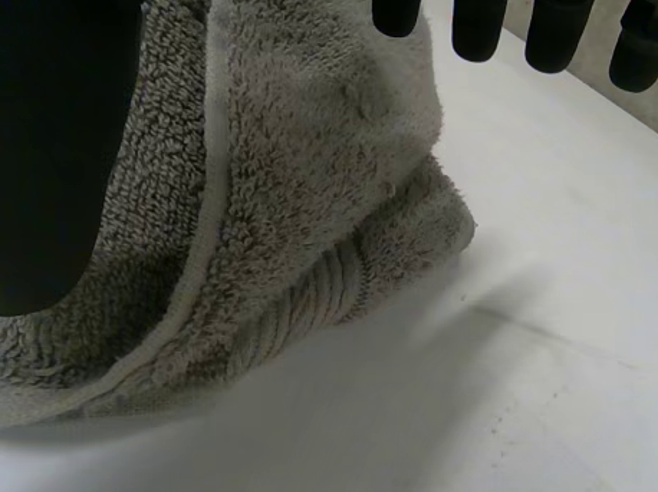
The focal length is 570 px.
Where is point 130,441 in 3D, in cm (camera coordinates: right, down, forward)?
(-4.5, 4.5, 13.2)

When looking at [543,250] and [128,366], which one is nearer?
[128,366]

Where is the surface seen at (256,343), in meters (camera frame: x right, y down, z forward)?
(-0.020, 0.027, 0.155)

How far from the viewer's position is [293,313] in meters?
0.165

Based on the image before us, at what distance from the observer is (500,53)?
570mm

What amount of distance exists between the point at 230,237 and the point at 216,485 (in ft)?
0.188

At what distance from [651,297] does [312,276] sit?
0.686ft

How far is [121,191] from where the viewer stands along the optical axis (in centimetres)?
13.9

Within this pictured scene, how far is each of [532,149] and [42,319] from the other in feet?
1.105

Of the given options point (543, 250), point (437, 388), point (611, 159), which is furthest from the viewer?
point (611, 159)

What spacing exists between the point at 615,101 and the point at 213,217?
2.105 ft

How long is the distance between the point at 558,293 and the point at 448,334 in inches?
3.15

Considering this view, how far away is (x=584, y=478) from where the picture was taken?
0.172 metres

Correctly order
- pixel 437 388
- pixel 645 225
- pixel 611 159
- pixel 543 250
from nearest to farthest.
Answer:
pixel 437 388 → pixel 543 250 → pixel 645 225 → pixel 611 159

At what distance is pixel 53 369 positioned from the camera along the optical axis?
0.124 m

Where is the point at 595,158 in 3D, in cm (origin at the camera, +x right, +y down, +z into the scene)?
(20.8, -6.9, 42.9)

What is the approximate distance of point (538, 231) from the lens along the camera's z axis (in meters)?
0.291

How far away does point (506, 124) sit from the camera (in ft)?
1.309

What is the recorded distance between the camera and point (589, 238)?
0.310 meters

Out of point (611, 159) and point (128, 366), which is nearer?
point (128, 366)

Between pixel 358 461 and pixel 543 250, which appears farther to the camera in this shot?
pixel 543 250

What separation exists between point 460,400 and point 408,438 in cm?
2.8

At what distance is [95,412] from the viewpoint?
0.131m
